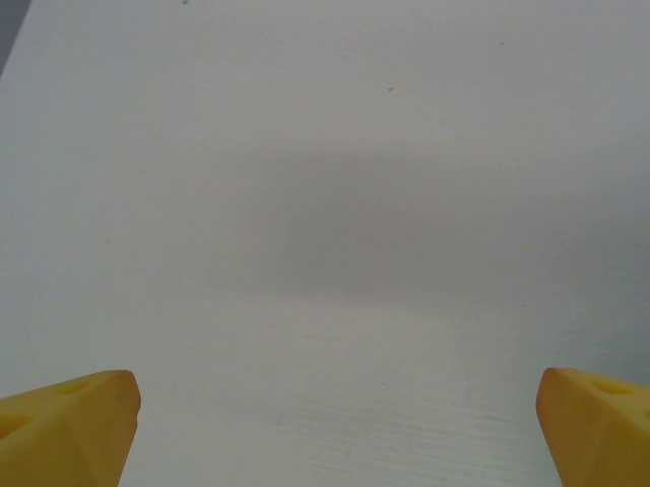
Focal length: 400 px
camera range to the point at (483, 303)	227 millimeters
the point at (129, 335) observed depth	248 millimeters
the point at (246, 403) depth from viewpoint	227 millimeters
the point at (140, 381) distance from lens	239 millimeters
dist the point at (129, 335) to the point at (246, 403)	87 millimeters
the point at (23, 325) depth estimate	259 millimeters
camera-to-point at (335, 470) distance	212 millimeters
